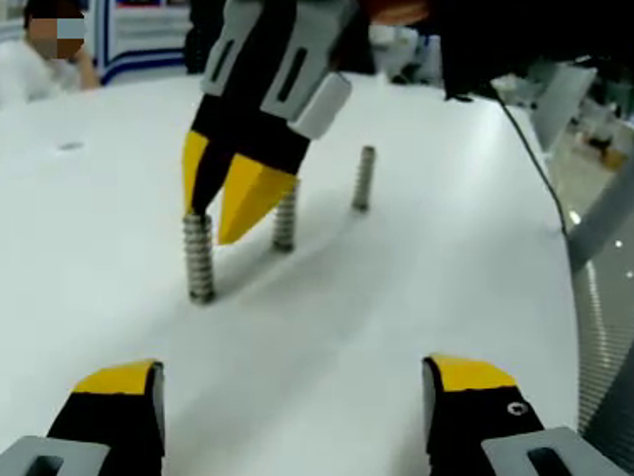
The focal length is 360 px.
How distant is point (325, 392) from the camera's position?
0.516 ft

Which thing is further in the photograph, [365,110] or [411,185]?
[365,110]

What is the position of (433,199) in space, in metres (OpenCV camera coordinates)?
(0.124, -0.039, 0.363)

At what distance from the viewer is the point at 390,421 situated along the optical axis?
0.478 feet

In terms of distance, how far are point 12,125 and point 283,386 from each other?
28.38 inches

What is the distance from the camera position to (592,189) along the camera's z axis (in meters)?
2.610

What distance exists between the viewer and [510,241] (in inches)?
11.86

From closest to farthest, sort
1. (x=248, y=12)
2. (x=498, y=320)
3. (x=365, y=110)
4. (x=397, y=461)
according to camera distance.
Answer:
(x=397, y=461)
(x=248, y=12)
(x=498, y=320)
(x=365, y=110)

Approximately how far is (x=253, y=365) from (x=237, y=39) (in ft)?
0.543

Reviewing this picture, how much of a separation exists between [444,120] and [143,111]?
2.208 ft

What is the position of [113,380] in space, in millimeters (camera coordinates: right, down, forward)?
(-58, 44, 86)

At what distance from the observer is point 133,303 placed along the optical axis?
0.187 m

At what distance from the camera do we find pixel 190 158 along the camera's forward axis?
0.176 m

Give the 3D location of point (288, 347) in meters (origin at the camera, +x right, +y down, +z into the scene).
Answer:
(-0.014, 0.057, 0.179)

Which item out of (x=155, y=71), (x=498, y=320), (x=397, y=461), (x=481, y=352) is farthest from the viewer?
(x=155, y=71)

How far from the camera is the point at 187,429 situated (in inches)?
5.08

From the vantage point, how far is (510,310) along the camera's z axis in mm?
217

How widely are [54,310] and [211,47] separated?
1.453 m

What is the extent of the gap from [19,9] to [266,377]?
2196 mm

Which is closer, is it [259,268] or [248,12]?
[248,12]

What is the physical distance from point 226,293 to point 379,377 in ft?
0.334

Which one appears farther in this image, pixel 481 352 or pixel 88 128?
pixel 88 128

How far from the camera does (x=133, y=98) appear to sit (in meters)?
0.713
